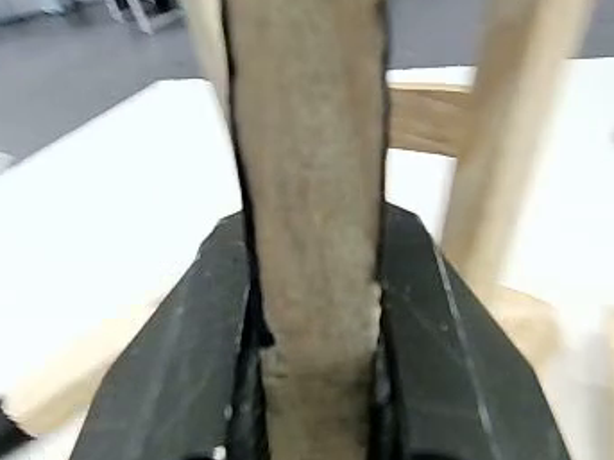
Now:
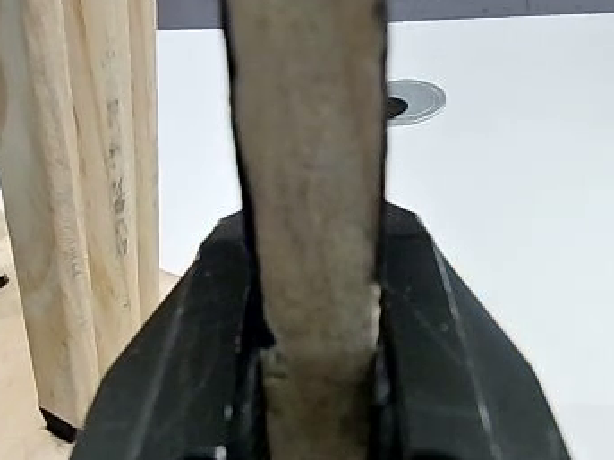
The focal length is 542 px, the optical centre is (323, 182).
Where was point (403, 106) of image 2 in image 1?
out of view
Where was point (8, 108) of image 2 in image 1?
[473, 155]
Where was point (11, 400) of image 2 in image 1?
hidden
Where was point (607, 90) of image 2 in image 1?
out of view
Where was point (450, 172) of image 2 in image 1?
out of view
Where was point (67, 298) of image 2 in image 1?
[476, 285]
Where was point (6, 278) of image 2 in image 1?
hidden
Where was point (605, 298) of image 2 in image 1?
out of view
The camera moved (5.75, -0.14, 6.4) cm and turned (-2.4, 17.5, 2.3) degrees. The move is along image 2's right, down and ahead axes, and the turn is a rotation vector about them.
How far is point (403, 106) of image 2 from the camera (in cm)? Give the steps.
Match in image 1: out of view, so can't triangulate
Depth ≈ 34.4 cm
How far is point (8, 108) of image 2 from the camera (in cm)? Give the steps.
Match in image 1: (473, 155)
Lens distortion: small
With the camera's turn undone = (473, 155) rotated by (2.4, -17.5, -2.3) degrees = (302, 131)
Disparity in x = 302 - 8 = 294 px
Pixels from centre = 302 - 323 = -21 px
Depth = (focal length * move right - pixels from centre * move ahead) / disparity = (542 * 5.75 - (-21) * 6.4) / 294 = (3116.5 - (-134.4)) / 294 = 3250.9 / 294 = 11.1 cm
